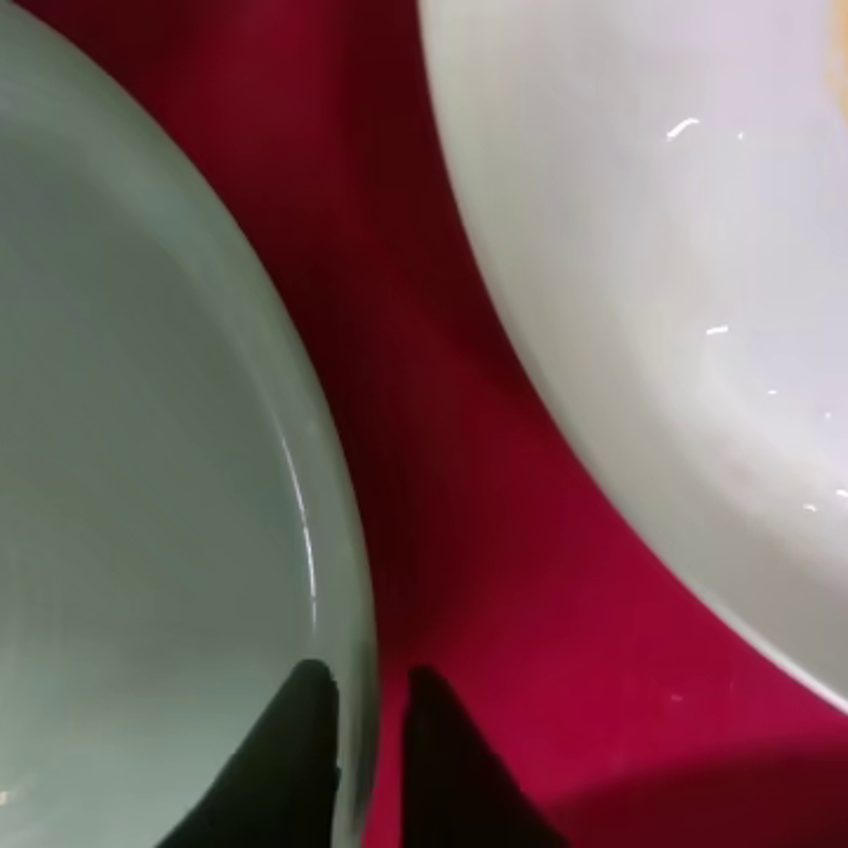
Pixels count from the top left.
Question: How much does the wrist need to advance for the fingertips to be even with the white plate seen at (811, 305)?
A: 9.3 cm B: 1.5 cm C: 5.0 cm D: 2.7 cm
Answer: B

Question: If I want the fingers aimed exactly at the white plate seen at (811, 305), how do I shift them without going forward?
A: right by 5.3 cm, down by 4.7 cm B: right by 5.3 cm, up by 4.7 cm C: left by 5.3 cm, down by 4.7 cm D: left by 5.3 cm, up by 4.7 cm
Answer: B

